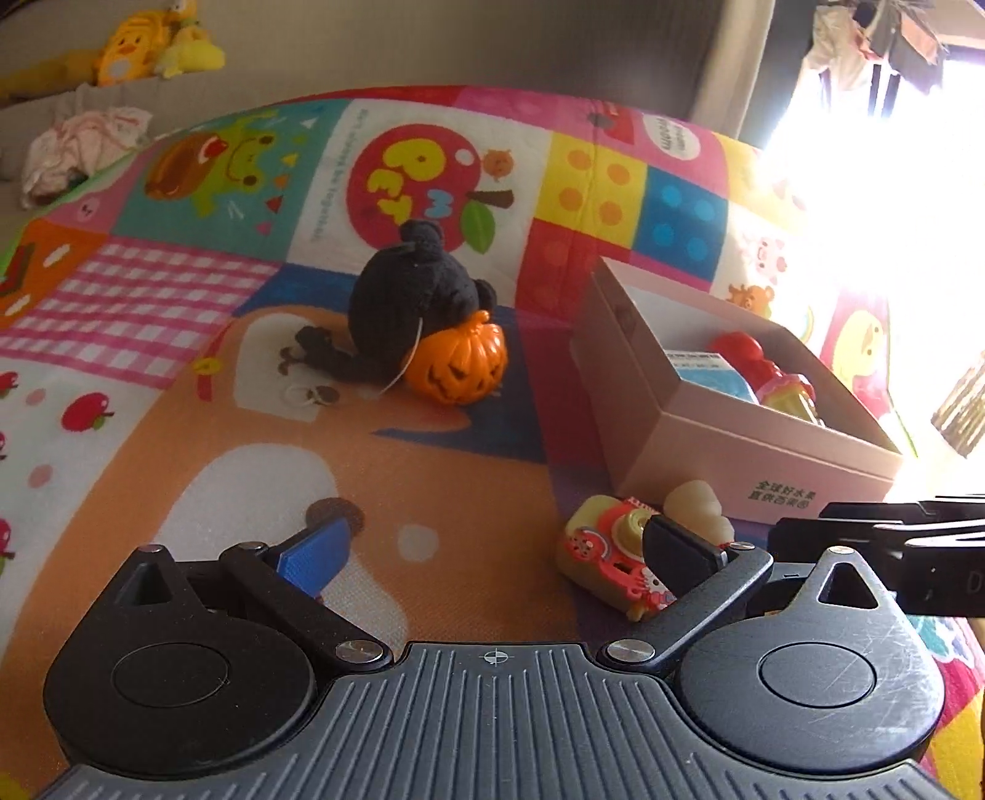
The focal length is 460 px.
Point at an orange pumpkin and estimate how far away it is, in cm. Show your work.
Location: (459, 364)
Opposite edges: (410, 388), (505, 342)
Span in the image = √((505 - 410)² + (388 - 342)²) = 106 px
Actual span ≈ 5.5 cm
Depth = focal length × actual span / span in the image = 460 × 5.5 / 106 = 23.9 cm
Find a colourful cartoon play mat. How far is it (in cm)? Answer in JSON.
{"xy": [185, 382], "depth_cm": 19.7}
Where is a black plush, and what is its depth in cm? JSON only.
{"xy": [413, 302], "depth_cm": 21.6}
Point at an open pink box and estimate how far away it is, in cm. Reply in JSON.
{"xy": [727, 444], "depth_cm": 19.3}
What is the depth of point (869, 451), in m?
0.196
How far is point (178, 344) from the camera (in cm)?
22.1
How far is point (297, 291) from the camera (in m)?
0.308
